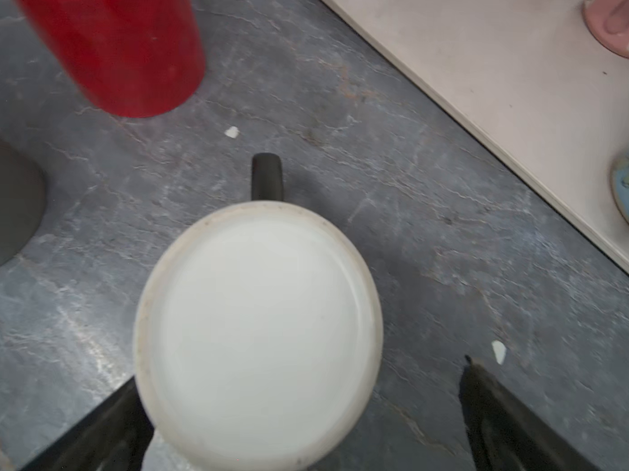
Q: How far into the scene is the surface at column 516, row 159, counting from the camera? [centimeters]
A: 22.9 centimeters or so.
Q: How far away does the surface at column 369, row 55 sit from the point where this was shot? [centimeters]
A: It's 24.2 centimeters away.
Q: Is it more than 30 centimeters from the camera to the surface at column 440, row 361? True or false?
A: False
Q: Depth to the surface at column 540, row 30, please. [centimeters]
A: The camera is 27.3 centimeters from the surface at column 540, row 30.
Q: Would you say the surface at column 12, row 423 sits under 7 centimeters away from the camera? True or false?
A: False
